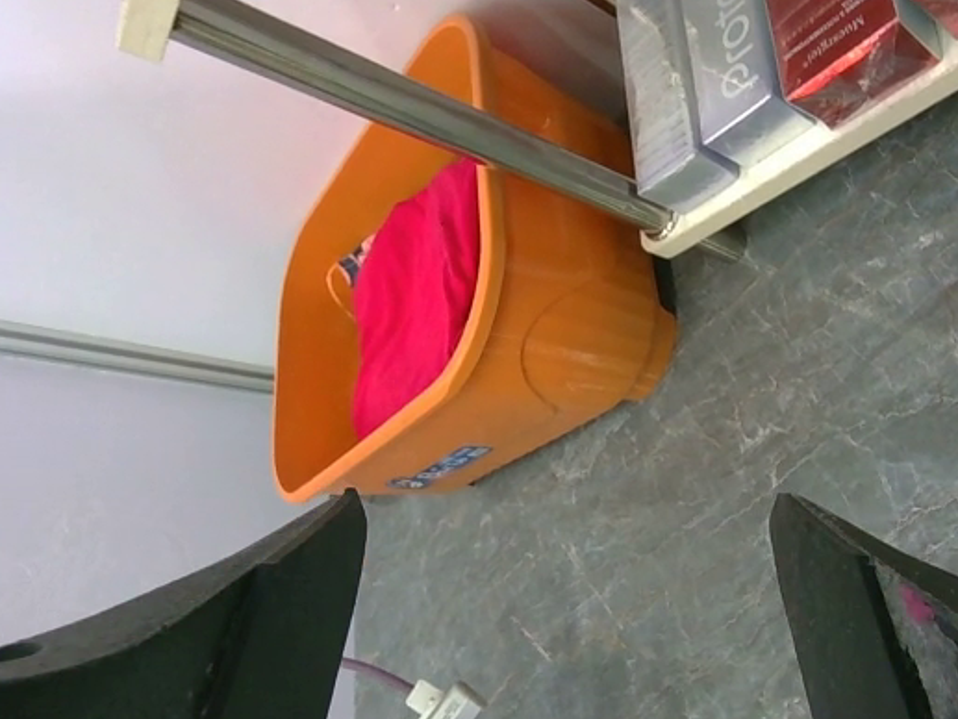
Horizontally, the gripper falls on this side of the box at column 853, row 37 in the photo: left
In the photo, the orange basket at column 569, row 334 appears, relative to the box at column 853, row 37, more to the left.
the on-screen vertical direction for getting the orange basket at column 569, row 334 to the box at column 853, row 37 is up
